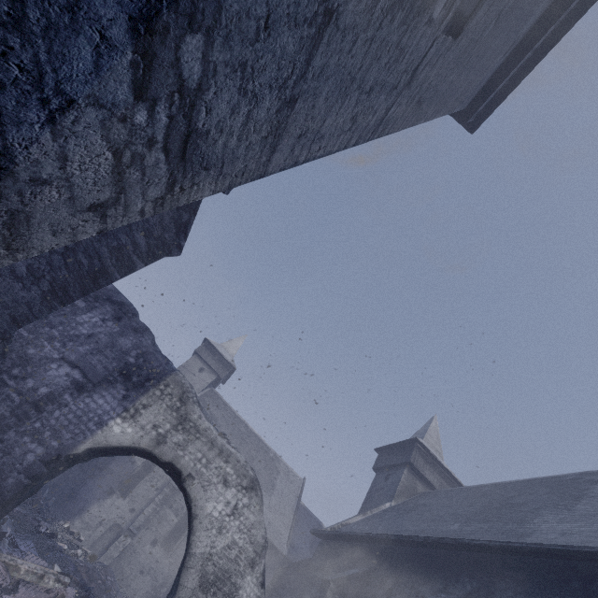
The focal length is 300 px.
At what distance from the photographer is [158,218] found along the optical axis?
202 inches

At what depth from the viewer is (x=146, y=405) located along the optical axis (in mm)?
6074

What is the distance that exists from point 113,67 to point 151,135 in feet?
1.18

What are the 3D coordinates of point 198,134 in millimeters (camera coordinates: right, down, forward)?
(-585, -960, 1741)

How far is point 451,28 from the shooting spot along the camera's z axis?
3.53 metres

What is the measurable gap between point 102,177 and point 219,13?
0.91m

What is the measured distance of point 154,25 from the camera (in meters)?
1.16

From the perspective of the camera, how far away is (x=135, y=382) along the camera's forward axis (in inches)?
245

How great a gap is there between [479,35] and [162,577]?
26714 millimetres

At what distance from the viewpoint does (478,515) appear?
10.9 metres

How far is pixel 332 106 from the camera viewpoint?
8.88 feet

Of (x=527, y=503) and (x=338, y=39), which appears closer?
(x=338, y=39)

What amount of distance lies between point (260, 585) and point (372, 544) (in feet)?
30.9

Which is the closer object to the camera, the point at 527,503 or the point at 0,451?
the point at 0,451

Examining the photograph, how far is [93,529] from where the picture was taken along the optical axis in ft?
57.7

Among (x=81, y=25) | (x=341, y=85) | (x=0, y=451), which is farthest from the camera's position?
(x=0, y=451)

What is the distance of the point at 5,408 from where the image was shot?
5.23m

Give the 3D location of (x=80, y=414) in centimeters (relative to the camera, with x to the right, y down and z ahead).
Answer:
(-405, 214, 555)

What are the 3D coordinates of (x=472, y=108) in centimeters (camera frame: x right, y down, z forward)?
(525, -576, 905)

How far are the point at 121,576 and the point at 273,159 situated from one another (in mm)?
24416

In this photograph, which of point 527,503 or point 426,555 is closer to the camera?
point 426,555

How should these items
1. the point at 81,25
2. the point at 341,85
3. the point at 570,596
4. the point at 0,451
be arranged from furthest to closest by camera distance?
the point at 570,596, the point at 0,451, the point at 341,85, the point at 81,25

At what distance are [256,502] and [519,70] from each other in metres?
13.7
